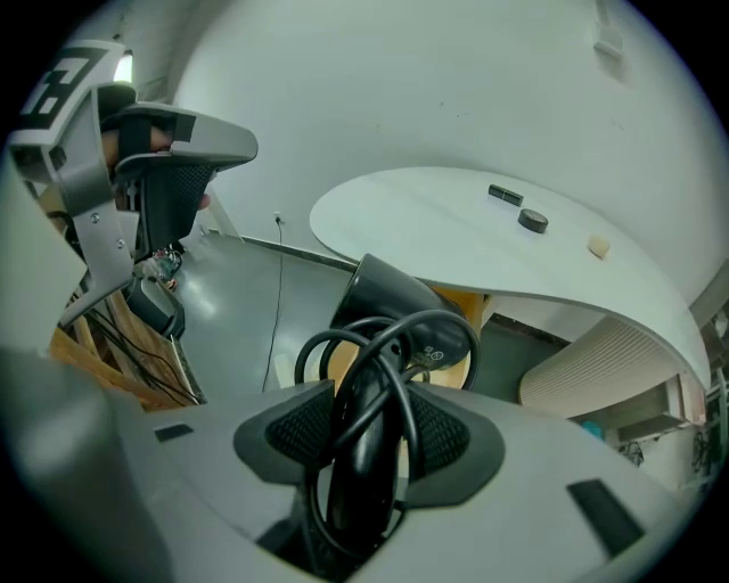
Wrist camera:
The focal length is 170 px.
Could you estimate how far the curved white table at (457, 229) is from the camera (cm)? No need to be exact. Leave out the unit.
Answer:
21
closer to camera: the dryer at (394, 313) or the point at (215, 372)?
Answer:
dryer at (394, 313)
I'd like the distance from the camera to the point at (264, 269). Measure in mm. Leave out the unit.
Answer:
1567
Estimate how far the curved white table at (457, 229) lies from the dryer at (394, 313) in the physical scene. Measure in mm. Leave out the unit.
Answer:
169
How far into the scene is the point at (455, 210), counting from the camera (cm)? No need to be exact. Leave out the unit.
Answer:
25
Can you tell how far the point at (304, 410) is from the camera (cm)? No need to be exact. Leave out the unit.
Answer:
8
